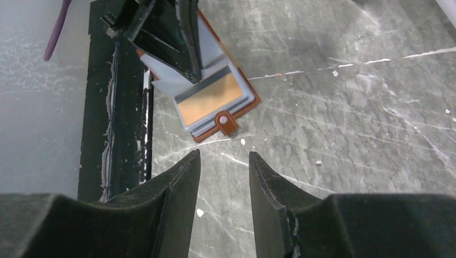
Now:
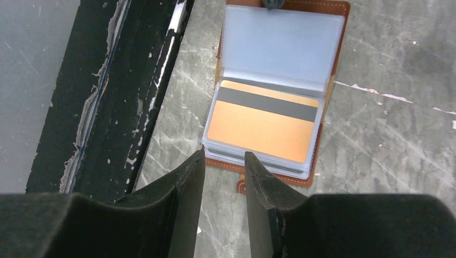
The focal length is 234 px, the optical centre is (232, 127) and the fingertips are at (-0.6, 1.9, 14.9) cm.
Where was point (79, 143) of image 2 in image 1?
[105, 184]
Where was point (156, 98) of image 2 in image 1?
[148, 133]
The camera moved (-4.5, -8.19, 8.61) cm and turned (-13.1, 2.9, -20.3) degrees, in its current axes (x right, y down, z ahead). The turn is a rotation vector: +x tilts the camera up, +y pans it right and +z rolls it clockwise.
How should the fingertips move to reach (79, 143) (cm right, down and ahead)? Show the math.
In image 1: (105, 184)
Lens distortion: small
Without the rotation = (105, 184) rotated by (13.1, -2.9, 20.3) degrees = (88, 81)
Disparity in y = 81 - 143 = -62 px
Pixels from centre = 81 - 127 = -46 px
Depth = (focal length · move down - pixels from centre · move ahead) / disparity = (234 · (-8.19) - (-46) · 8.61) / (-62) = (-1916.46 - (-396.06)) / (-62) = -1520.4 / (-62) = 24.5 cm
Right of the camera = (x - centre x) · depth / focal length = (79 - 232) · 24.5 / 234 = -16.0 cm
Down from the camera = (y - centre y) · depth / focal length = (143 - 127) · 24.5 / 234 = 1.7 cm
From the fingertips = (right, down, depth) - fingertips = (-16.0, 1.7, 24.5) - (-0.6, 1.9, 14.9) = (-15.4, -0.2, 9.6) cm
Between the fingers? no
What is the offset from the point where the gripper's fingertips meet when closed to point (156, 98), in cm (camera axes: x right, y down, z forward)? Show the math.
In image 1: (148, 133)
Lens distortion: small
Without the rotation = (148, 133) rotated by (13.1, -2.9, 20.3) degrees = (144, 46)
Disparity in y = 46 - 98 = -52 px
Pixels from centre = 46 - 127 = -81 px
Depth = (focal length · move down - pixels from centre · move ahead) / disparity = (234 · (-8.19) - (-81) · 8.61) / (-52) = (-1916.46 - (-697.41)) / (-52) = -1219.05 / (-52) = 23.4 cm
Right of the camera = (x - centre x) · depth / focal length = (156 - 232) · 23.4 / 234 = -7.6 cm
Down from the camera = (y - centre y) · depth / focal length = (98 - 127) · 23.4 / 234 = -2.9 cm
From the fingertips = (right, down, depth) - fingertips = (-7.6, -2.9, 23.4) - (-0.6, 1.9, 14.9) = (-7.0, -4.8, 8.5) cm
Between the fingers? no
